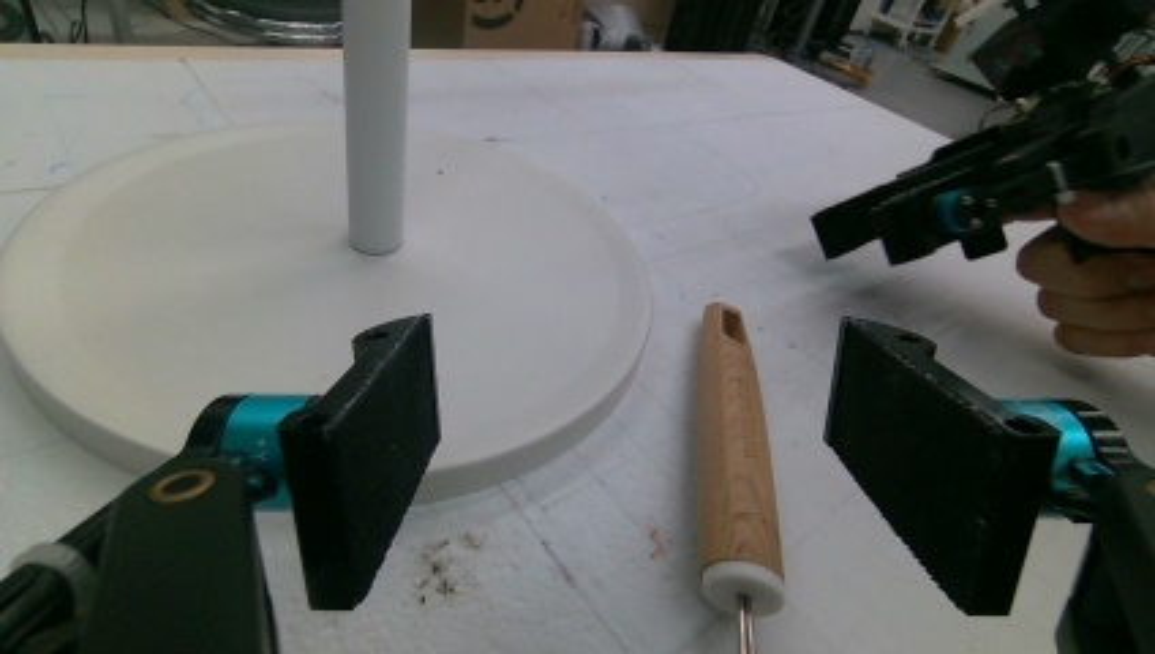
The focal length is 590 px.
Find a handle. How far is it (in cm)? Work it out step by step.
Location: (736, 440)
Edge pixels: (700, 461), (768, 457)
Size in the image = sqrt((768 - 700)^2 + (461 - 457)^2) = 68 px
Physical size: about 1.9 cm
Depth = focal length * physical size / size in the image = 590 * 1.9 / 68 = 16.5 cm
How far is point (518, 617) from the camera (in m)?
0.137
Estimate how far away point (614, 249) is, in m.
0.253
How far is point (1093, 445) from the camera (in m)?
0.072
